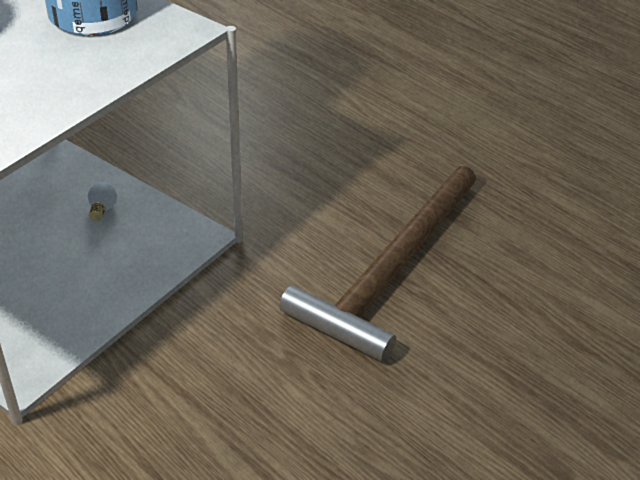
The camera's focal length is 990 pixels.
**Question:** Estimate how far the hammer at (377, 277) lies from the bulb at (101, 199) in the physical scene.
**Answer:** The vector from the bulb at (101, 199) to the hammer at (377, 277) has a length of 29.2 centimeters.

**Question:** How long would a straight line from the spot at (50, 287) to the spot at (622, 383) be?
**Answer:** The direct distance between the spot at (50, 287) and the spot at (622, 383) works out to 53.4 centimeters.

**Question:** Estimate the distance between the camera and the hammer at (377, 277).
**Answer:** The hammer at (377, 277) sits 93.6 centimeters from the camera.

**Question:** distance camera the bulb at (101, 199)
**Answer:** Looking through the camera, the bulb at (101, 199) is about 99.8 centimeters away.

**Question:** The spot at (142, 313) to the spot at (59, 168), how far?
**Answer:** The spot at (59, 168) lies at a distance from the spot at (142, 313) of about 24.1 centimeters.

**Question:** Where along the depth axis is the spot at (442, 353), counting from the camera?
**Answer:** The spot at (442, 353) appears at a camera distance of 90.0 centimeters.

